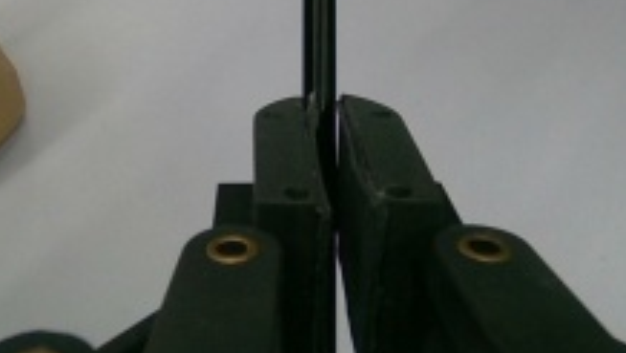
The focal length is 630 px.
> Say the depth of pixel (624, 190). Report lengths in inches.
9.1in.
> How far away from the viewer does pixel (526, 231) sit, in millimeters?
223mm.
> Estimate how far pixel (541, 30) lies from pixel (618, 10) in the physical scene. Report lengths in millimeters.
39mm.
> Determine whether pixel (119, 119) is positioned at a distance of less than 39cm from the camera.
Yes.
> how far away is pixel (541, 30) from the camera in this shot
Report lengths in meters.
0.276m.
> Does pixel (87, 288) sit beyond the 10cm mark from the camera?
Yes.
